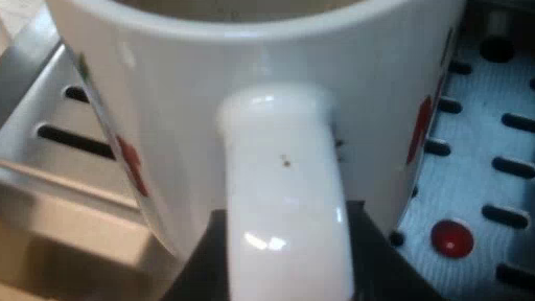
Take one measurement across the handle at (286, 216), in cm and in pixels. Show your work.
True size ≈ 1.6 cm
Edges: (227, 219), (347, 213)
Apparent size = √((347 − 227)² + (219 − 213)²) = 120 px
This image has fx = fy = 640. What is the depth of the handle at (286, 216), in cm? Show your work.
Distance = focal length × true size ÷ apparent size = 640 × 1.6 ÷ 120 = 8.5 cm
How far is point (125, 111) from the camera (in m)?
0.113
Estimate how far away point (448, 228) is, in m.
0.175
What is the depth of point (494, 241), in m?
0.172
